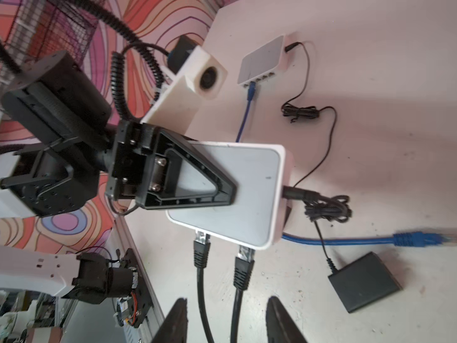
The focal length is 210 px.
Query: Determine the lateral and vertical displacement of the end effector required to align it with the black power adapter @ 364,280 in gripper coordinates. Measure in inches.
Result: Go 5.2in to the right and 2.8in down.
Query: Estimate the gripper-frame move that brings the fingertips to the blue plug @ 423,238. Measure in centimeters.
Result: Shift 18.1cm to the right, 3.5cm down and 8.5cm forward.
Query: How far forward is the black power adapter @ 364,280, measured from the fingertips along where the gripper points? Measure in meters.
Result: 0.075m more.
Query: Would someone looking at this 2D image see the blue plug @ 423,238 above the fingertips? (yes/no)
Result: Yes.
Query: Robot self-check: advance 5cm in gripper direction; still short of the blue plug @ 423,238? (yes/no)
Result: yes
